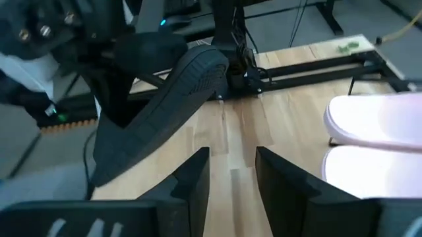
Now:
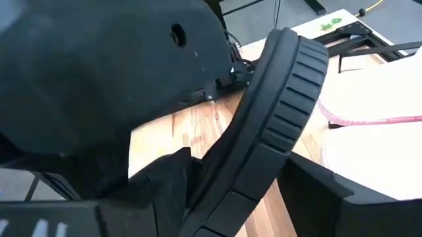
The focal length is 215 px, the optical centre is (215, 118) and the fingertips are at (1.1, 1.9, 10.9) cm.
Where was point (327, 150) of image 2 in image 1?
[326, 164]
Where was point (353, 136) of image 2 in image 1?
[351, 155]
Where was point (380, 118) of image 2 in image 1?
[380, 139]
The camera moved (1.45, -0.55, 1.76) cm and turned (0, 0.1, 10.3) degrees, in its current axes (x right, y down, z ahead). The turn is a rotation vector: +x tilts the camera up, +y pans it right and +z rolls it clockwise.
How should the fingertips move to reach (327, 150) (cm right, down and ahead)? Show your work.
Same point in image 1: (326, 164)
Lens distortion: small
With the camera's turn undone = (326, 164) rotated by (0, -0.1, -10.3) degrees = (332, 143)
Shift in y = 143 - 150 = -7 px, too small to triangulate
Depth by eye ≈ 21.9 cm
Right of the camera = (x - centre x) * depth / focal length = (327 - 215) * 21.9 / 215 = 11.4 cm
Down from the camera = (y - centre y) * depth / focal length = (150 - 118) * 21.9 / 215 = 3.3 cm
Offset = (right, down, depth) - fingertips = (11.4, 3.3, 21.9) - (1.1, 1.9, 10.9) = (10.3, 1.4, 11.0) cm
Between the fingers? no
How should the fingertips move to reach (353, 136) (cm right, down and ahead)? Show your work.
Same point in image 1: (351, 155)
Lens distortion: small
With the camera's turn undone = (351, 155) rotated by (0, -0.1, -10.3) degrees = (355, 130)
Shift in y = 130 - 136 = -6 px, too small to triangulate
Depth by eye ≈ 21.9 cm
Right of the camera ≈ 14.2 cm
Down from the camera ≈ 1.9 cm
Offset = (right, down, depth) - fingertips = (14.2, 1.9, 21.9) - (1.1, 1.9, 10.9) = (13.1, 0.0, 11.0) cm
Between the fingers? no
